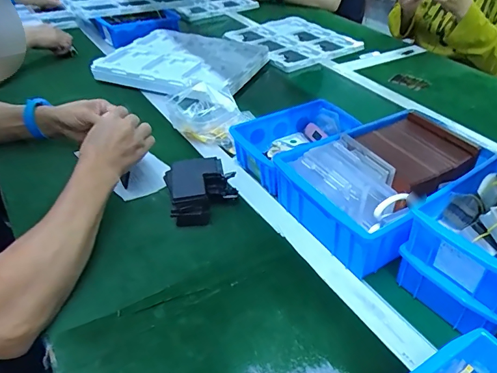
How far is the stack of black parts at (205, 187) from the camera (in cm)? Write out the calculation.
Endpoints: (169, 192), (237, 192)
Physical span ~ 9.9 cm
Span in the image = 237 - 169 = 68 px
Focal length ~ 380 px
Distance from the camera = focal length * physical span / span in the image = 380 * 9.9 / 68 = 55.3 cm
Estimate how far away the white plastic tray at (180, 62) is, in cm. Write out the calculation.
Endpoints: (94, 60), (247, 82)
Physical span ~ 37.3 cm
Span in the image = sqrt((247 - 94)**2 + (82 - 60)**2) = 155 px
Distance from the camera = focal length * physical span / span in the image = 380 * 37.3 / 155 = 91.4 cm
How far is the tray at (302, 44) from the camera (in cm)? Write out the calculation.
Endpoints: (223, 35), (363, 48)
Physical span ~ 40.2 cm
Span in the image = sqrt((363 - 223)**2 + (48 - 35)**2) = 141 px
Distance from the camera = focal length * physical span / span in the image = 380 * 40.2 / 141 = 108.3 cm
